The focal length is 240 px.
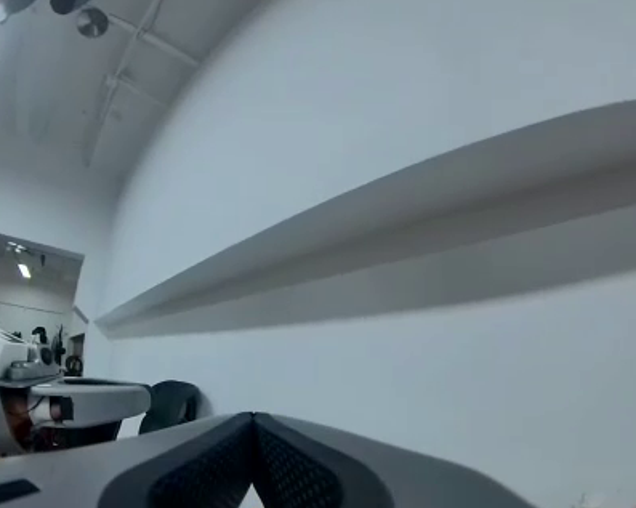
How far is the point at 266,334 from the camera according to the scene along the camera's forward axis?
1.900 ft

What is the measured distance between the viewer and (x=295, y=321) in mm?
543

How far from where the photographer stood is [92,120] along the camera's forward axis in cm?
163.5

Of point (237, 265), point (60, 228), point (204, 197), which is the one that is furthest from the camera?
point (60, 228)

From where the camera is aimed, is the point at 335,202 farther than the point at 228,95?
No

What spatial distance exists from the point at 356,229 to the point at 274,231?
15.6 cm

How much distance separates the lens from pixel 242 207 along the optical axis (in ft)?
1.698

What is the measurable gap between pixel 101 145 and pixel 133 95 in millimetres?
743

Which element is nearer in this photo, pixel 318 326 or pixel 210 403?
pixel 318 326

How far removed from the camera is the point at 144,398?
0.146 metres

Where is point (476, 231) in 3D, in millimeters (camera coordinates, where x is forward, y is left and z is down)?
(402, -270, -44)

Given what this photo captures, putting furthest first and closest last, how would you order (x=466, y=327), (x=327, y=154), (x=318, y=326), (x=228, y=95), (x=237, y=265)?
1. (x=228, y=95)
2. (x=237, y=265)
3. (x=318, y=326)
4. (x=327, y=154)
5. (x=466, y=327)

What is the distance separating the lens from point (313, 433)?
7.8 cm

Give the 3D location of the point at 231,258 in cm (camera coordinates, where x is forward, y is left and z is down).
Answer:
(56.2, 20.7, 0.8)

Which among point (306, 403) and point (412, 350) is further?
point (306, 403)

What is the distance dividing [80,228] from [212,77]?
6.627 ft

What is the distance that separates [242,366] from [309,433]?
0.595 metres

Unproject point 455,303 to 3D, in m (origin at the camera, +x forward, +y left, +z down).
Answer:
(0.385, -0.229, 0.074)

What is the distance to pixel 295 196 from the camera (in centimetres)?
42.9

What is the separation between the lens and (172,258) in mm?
683

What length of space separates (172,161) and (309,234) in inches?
38.57

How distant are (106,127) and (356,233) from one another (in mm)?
2575

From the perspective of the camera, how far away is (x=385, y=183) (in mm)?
353
